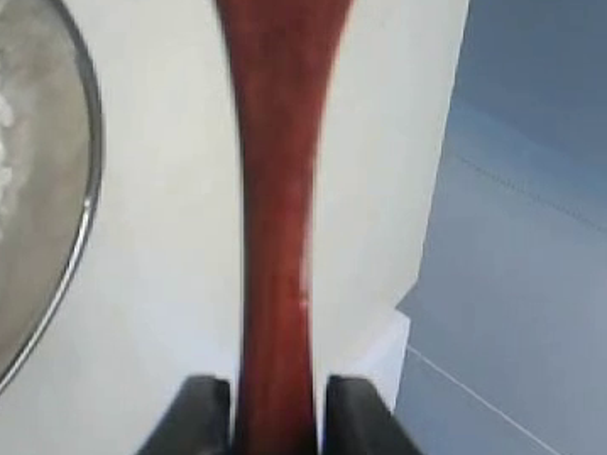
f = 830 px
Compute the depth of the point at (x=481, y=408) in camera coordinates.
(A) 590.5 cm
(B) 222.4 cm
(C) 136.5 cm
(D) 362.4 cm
(C)
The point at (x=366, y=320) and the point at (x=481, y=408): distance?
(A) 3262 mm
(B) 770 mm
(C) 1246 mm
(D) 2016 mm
(B)
